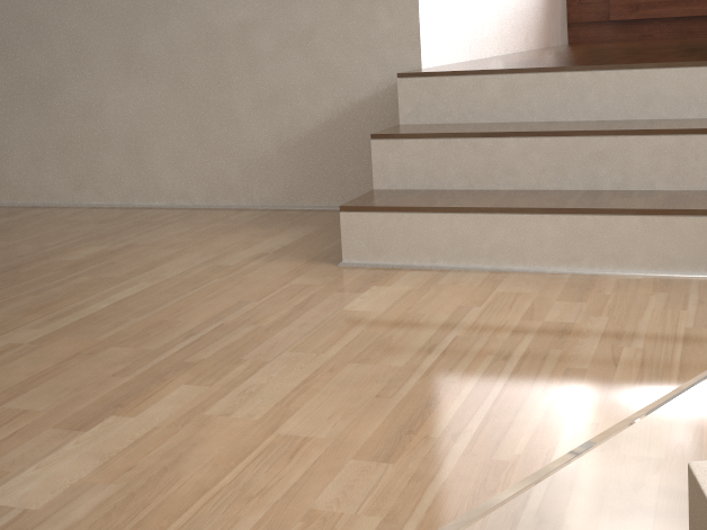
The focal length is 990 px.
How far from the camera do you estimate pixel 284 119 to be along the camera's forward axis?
326cm

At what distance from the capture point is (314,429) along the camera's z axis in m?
1.48

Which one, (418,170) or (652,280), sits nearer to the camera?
(652,280)

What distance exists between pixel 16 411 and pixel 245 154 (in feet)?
5.99

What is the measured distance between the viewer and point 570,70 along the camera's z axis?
2643 mm

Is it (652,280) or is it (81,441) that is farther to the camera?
(652,280)

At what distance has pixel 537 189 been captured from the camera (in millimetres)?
2502

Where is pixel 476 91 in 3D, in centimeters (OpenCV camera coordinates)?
(35, -49, 275)

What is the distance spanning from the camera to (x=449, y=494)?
1.25 metres

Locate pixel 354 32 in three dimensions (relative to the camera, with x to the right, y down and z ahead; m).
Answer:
(0.00, -0.75, 3.10)

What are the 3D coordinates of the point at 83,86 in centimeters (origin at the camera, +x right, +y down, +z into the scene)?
(-97, -64, 350)

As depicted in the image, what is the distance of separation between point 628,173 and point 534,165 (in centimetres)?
23

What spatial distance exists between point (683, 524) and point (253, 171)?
280cm

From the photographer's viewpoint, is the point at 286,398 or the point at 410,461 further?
the point at 286,398

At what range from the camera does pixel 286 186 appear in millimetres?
3310

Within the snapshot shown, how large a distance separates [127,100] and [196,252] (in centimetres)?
98

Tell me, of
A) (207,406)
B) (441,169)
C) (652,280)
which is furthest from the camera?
(441,169)

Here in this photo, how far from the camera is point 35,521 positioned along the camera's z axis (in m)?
1.25

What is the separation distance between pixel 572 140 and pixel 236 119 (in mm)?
1301

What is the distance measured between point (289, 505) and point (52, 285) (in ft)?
4.56

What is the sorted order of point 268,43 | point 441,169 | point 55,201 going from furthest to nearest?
point 55,201, point 268,43, point 441,169

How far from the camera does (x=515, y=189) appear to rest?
2523 millimetres

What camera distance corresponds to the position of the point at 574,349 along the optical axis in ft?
5.74
